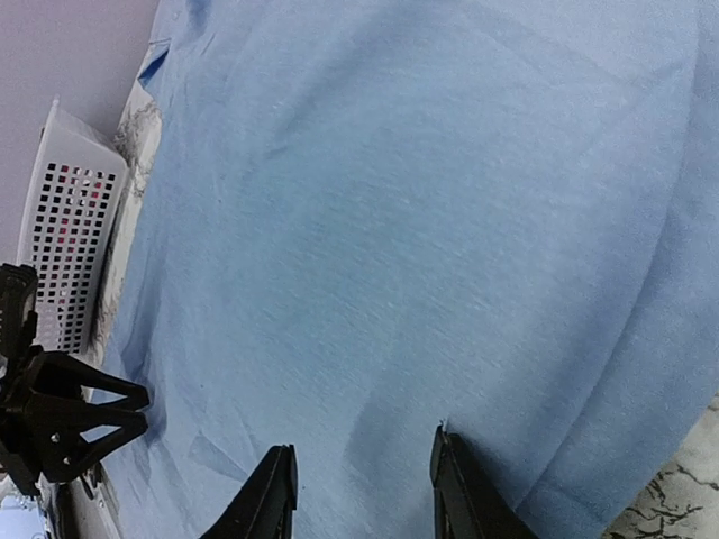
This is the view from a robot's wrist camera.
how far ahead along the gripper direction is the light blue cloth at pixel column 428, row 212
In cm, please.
4.8 centimeters
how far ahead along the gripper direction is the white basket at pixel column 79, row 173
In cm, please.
25.7 centimeters
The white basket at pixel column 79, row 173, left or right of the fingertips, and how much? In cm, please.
left 26.6 centimeters
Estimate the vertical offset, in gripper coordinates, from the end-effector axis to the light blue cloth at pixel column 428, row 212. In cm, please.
up 5.2 centimeters
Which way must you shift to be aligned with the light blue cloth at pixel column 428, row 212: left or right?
right
